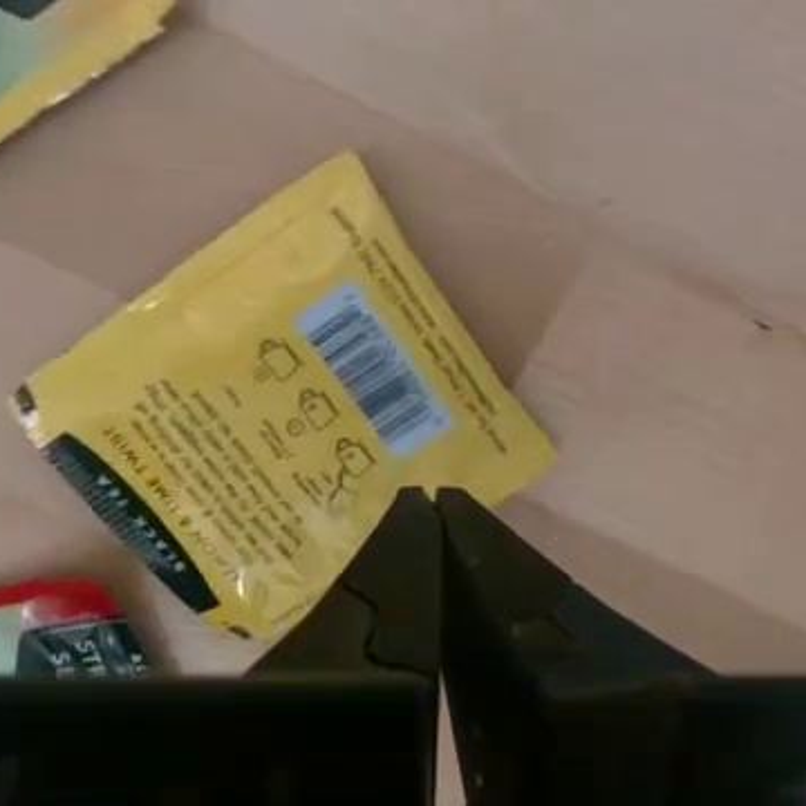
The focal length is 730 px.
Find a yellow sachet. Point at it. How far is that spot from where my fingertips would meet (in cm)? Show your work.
Where the fingertips would meet: at (445, 523), depth: about 10.9 cm
Yellow sachet: at (280, 390), depth: about 12.4 cm
Forward = object depth - fingertip depth = 12.4 - 10.9 = 1.5 cm
Right of the fingertips: about -2.7 cm
Down from the fingertips: about -2.0 cm
Straight-line distance = sqrt(forward^2 + right^2 + down^2) = sqrt(1.5^2 + (-2.7)^2 + (-2.0)^2) = 3.7 cm
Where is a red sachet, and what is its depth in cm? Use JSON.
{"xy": [36, 628], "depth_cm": 14.5}
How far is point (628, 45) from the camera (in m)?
0.10
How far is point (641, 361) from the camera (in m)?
0.12
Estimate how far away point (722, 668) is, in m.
0.14
